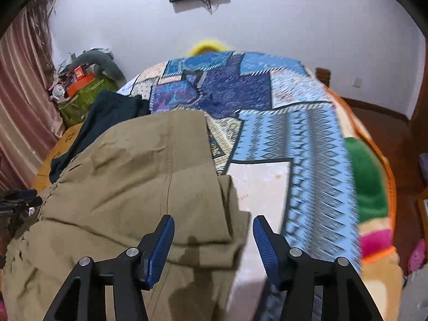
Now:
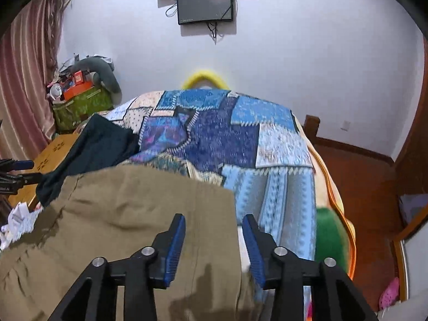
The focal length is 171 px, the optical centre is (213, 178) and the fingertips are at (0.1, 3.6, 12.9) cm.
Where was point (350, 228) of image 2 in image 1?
[383, 159]
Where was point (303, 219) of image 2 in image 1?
[333, 147]
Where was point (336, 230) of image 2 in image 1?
[369, 159]
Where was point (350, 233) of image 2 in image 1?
[384, 163]
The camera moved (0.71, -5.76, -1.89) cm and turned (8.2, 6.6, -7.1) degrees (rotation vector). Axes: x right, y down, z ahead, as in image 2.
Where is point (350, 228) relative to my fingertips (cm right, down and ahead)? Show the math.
Match in image 1: (383, 159)
Lens distortion: too large to triangulate
Estimated depth: about 19.7 cm
Right of the camera: about 22.0 cm
Down from the camera: about 8.1 cm
From the fingertips = (right, down, depth) - fingertips = (22.0, 8.1, 19.7) - (0.1, 3.6, 12.9) = (21.9, 4.5, 6.8) cm
Between the fingers? no
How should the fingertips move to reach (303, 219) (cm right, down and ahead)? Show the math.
Match in image 1: (333, 147)
Lens distortion: too large to triangulate
Estimated depth: about 23.2 cm
Right of the camera: about 14.0 cm
Down from the camera: about 6.3 cm
From the fingertips = (right, down, depth) - fingertips = (14.0, 6.3, 23.2) - (0.1, 3.6, 12.9) = (13.9, 2.7, 10.3) cm
Between the fingers? no
